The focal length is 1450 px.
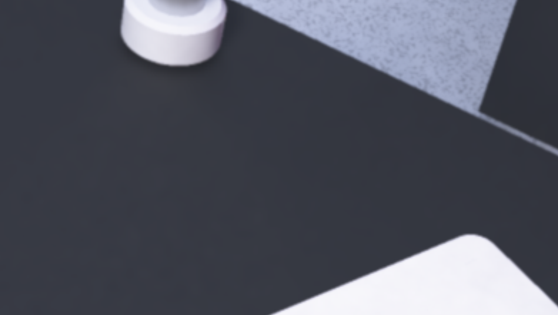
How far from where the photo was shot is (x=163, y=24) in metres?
1.00

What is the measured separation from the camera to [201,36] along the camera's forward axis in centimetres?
100.7

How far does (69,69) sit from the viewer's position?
1.00m

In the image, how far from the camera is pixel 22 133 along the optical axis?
37.02 inches
